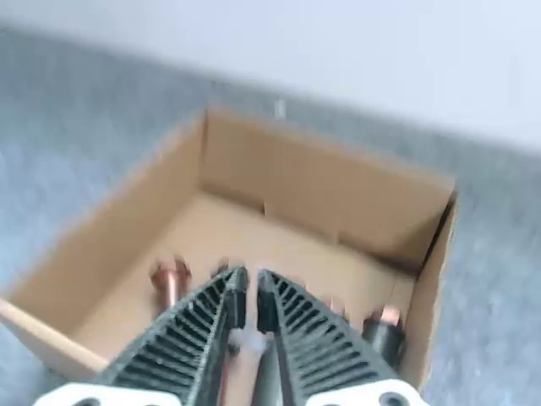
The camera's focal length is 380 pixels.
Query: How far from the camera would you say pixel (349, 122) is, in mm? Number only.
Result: 331
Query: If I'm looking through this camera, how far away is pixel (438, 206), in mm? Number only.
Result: 201
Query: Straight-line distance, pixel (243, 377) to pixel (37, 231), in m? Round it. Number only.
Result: 0.15
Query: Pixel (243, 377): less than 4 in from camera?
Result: No.
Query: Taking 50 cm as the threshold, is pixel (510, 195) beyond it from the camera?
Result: No.
